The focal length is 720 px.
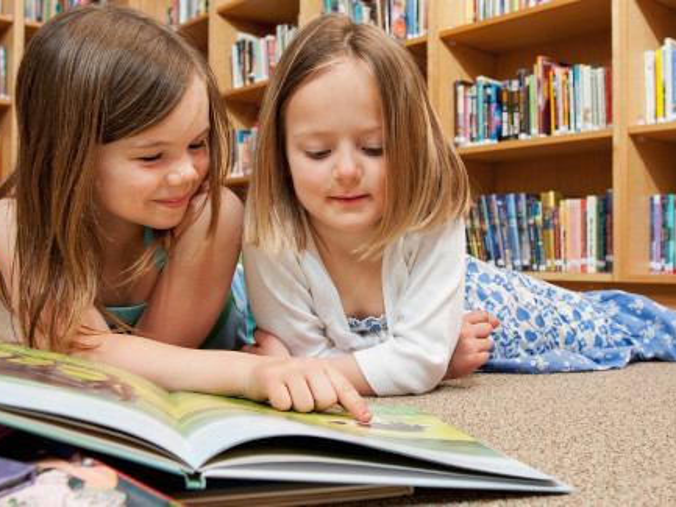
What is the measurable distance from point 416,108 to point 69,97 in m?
0.41

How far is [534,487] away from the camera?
46 cm

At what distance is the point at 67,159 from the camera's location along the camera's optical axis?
33.9 inches

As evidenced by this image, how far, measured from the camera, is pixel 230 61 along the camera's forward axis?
344cm

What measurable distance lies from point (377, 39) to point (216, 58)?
2.66 metres

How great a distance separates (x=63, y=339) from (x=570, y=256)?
1.75 meters

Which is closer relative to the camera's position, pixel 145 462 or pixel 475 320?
pixel 145 462

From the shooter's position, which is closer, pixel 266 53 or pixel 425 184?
pixel 425 184

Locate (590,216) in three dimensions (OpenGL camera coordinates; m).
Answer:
(0.78, 0.12, -2.17)

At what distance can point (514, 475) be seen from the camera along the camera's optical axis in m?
0.46

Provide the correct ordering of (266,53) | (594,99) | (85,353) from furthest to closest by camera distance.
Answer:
1. (266,53)
2. (594,99)
3. (85,353)

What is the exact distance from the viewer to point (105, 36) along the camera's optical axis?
87cm

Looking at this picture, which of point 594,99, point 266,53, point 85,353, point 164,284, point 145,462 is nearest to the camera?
point 145,462

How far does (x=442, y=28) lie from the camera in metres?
2.49

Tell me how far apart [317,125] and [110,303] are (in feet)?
1.30

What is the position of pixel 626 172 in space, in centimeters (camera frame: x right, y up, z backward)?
(83, 23, -202)

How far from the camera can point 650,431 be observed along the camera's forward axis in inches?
27.5

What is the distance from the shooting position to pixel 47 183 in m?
0.89

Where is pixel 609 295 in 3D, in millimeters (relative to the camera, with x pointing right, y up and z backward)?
(541, -84, -1400)

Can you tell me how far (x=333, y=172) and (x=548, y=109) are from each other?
63.7 inches

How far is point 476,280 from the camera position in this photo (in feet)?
3.97

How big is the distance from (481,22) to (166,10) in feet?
7.53
